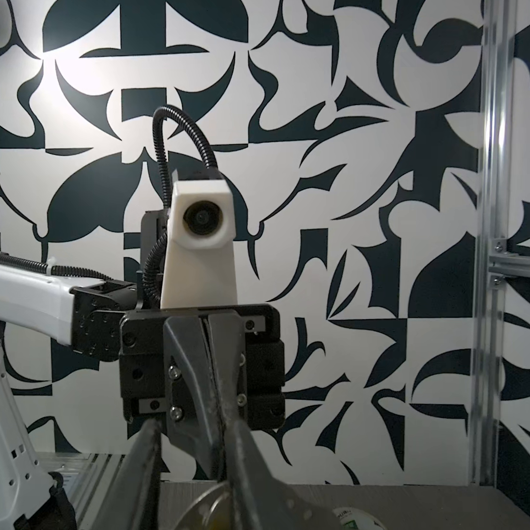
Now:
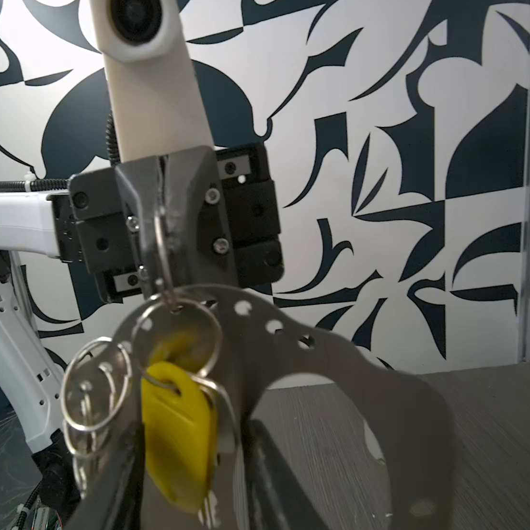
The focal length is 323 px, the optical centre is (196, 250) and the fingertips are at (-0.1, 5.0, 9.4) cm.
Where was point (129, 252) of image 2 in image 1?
[160, 388]
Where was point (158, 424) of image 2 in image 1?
out of view
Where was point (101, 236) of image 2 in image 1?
[138, 367]
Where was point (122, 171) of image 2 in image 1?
[171, 328]
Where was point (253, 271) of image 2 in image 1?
[260, 417]
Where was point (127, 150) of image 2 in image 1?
[169, 297]
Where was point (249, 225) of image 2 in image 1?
[260, 376]
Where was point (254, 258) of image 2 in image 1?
[262, 407]
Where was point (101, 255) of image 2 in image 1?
[134, 383]
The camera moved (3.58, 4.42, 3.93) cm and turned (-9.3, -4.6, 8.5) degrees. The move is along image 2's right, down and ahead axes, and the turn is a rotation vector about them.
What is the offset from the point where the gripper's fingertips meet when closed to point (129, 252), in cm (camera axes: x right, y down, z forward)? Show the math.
Same point in image 1: (160, 388)
Lens distortion: small, but non-square pixels can throw off triangulation
Depth ≈ 16.6 cm
Right of the camera = (x − centre x) × depth / focal length = (129 − 196) × 16.6 / 323 = -3.4 cm
Down from the camera = (y − centre y) × depth / focal length = (252 − 250) × 16.6 / 323 = 0.1 cm
From the fingertips = (right, down, depth) − fingertips = (-3.4, 0.1, 16.6) − (-0.1, 5.0, 9.4) = (-3.3, -4.9, 7.2) cm
Would the fingertips close on that exact spot? no
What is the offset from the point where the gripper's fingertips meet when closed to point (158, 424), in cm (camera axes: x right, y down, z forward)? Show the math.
Same point in image 1: out of view, so can't triangulate
Depth ≈ 8.3 cm
Right of the camera ≈ -1.0 cm
Down from the camera ≈ 4.2 cm
From the fingertips = (right, down, depth) − fingertips = (-1.0, 4.2, 8.3) − (-0.1, 5.0, 9.4) = (-0.9, -0.8, -1.1) cm
Would the fingertips close on that exact spot? maybe
